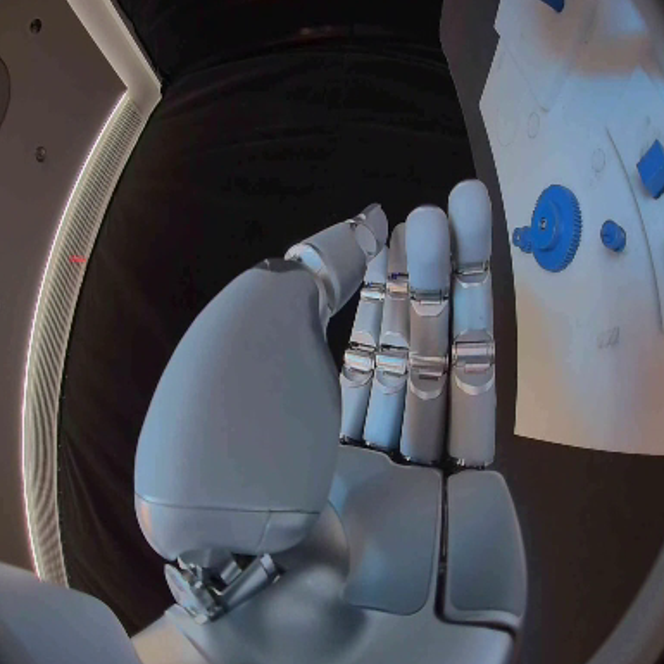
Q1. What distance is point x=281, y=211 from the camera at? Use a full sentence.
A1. In this image, the depth of point x=281, y=211 is roughly 74.3 cm.

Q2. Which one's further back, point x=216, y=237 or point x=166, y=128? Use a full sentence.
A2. Comparing point x=166, y=128 and point x=216, y=237, the more distant object is point x=166, y=128.

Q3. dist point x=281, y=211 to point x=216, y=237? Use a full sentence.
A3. Point x=216, y=237 lies at a distance from point x=281, y=211 of about 25.3 cm.

